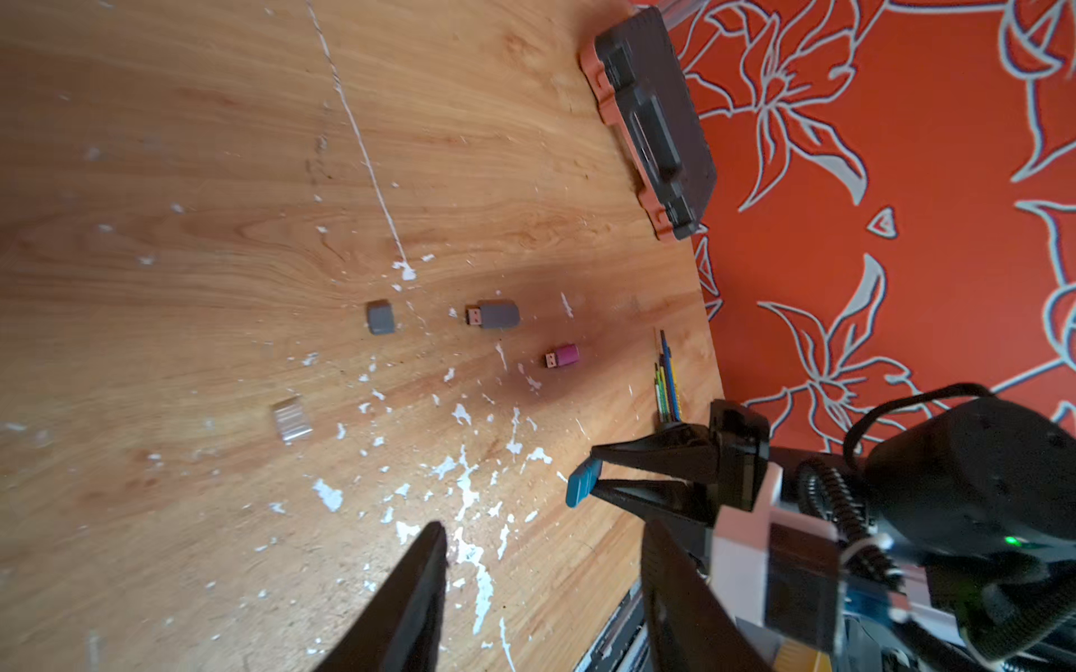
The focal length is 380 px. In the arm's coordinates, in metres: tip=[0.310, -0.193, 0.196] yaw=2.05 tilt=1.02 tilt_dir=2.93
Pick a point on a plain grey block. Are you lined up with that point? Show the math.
Plain grey block: at (379, 309)
Going straight down, the gripper lands at: (322, 479)
Offset right in the picture ≈ 0.018 m
Offset up in the picture ≈ 0.095 m
Picture right, in the arm's axes = (cos(yaw), sin(yaw)) = (cos(2.05), sin(2.05)) = (-0.461, 0.887)
Picture up, in the arm's axes = (-sin(yaw), cos(yaw)) = (-0.887, -0.461)
Move = offset right × picture right + offset up × picture up = 0.018 × (-0.461, 0.887) + 0.095 × (-0.887, -0.461) = (-0.093, -0.028) m
Target = tip + move = (0.310, -0.193) + (-0.093, -0.028) = (0.217, -0.221) m
Length of the move = √((-0.093)² + (-0.028)²) = 0.097 m
Lined up (within 0.02 m)? 0.097 ≥ 0.02, so no
